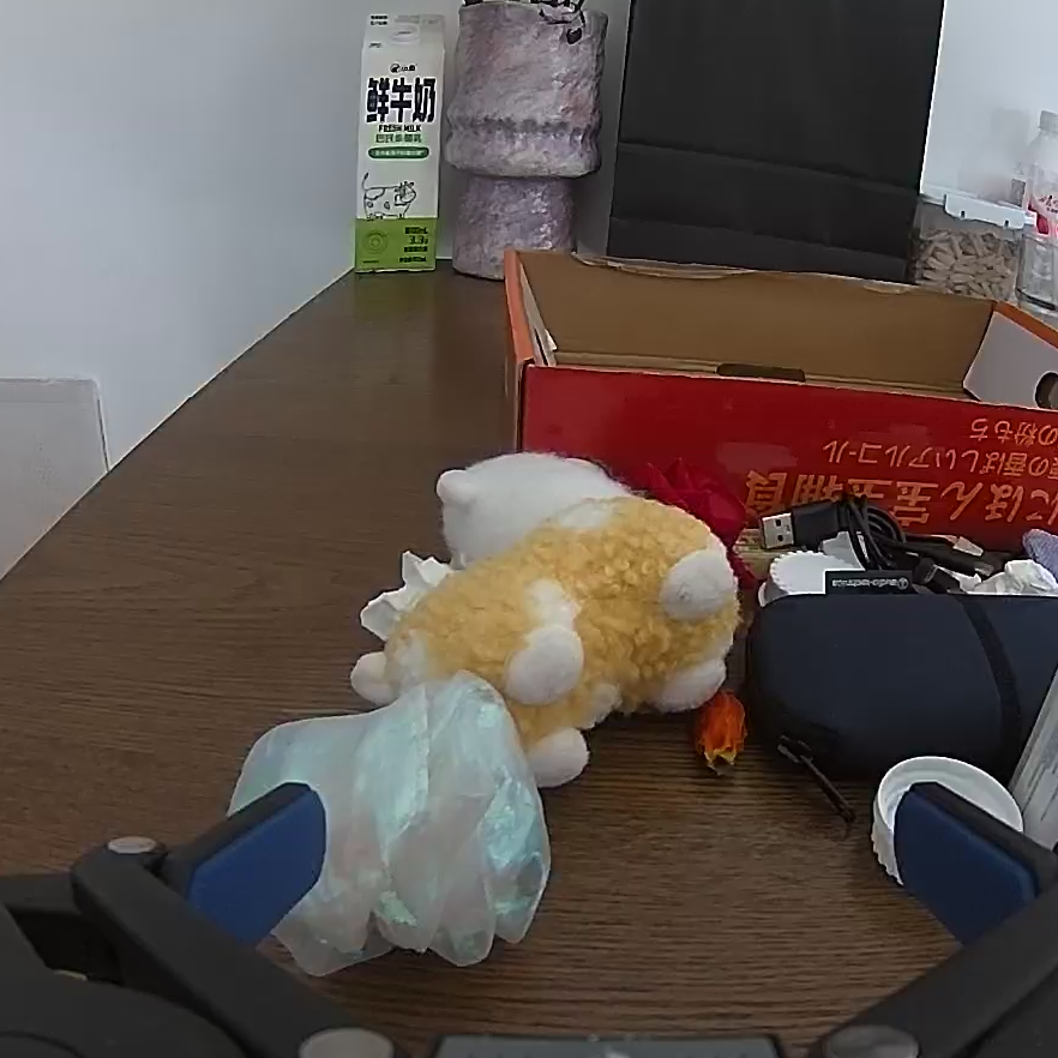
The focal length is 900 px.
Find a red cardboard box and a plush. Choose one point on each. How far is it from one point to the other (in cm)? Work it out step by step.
Red cardboard box: at (962, 414), depth ≈ 33.4 cm
Plush: at (608, 608), depth ≈ 23.2 cm
Gap in the image plane ≈ 15.7 cm
Depth gap = 33.4 - 23.2 = 10.2 cm
Straight-line distance = √(gap in the image plane² + depth gap²) = √(15.7² + 10.2²) = 18.7 cm
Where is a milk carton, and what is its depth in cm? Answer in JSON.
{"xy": [395, 218], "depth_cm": 71.0}
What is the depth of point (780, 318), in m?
0.526
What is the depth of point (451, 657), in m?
0.211
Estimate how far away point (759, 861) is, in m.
0.219
